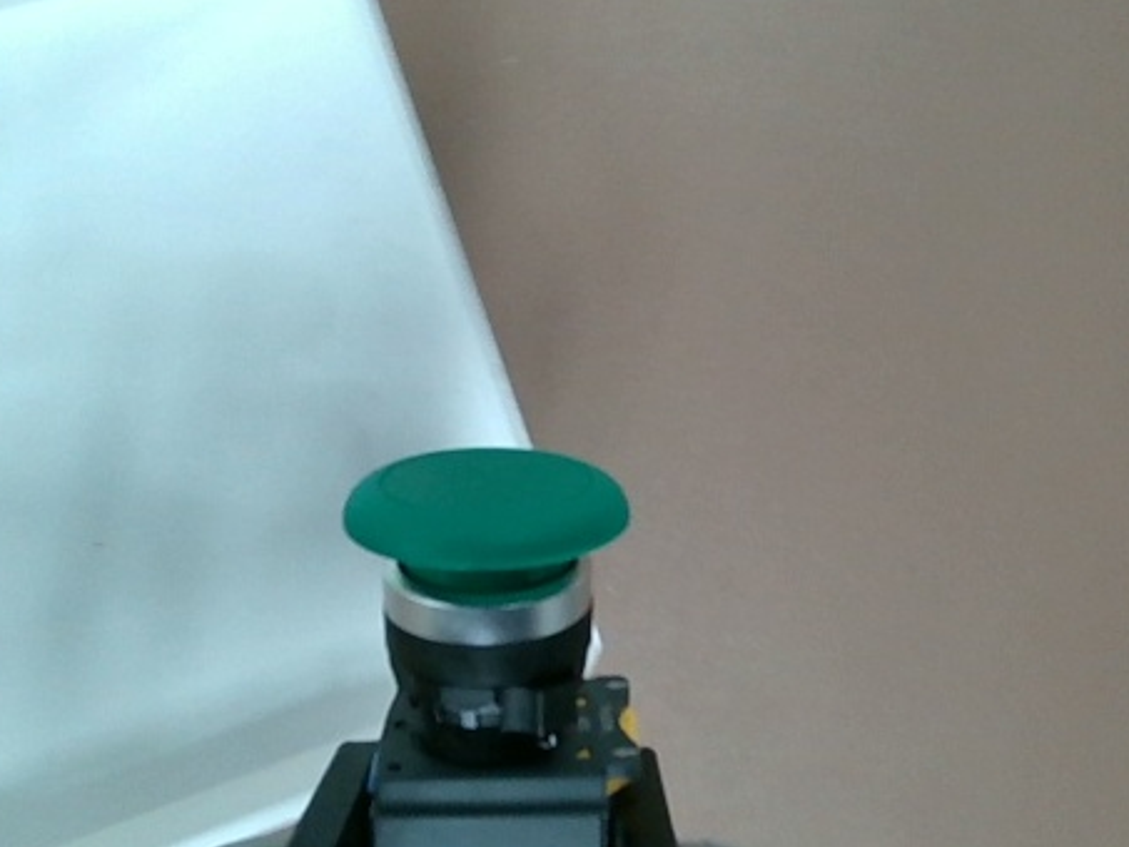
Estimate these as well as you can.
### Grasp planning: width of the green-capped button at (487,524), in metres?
Just about 0.038 m.

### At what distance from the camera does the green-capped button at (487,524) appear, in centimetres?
13.1 cm or so.

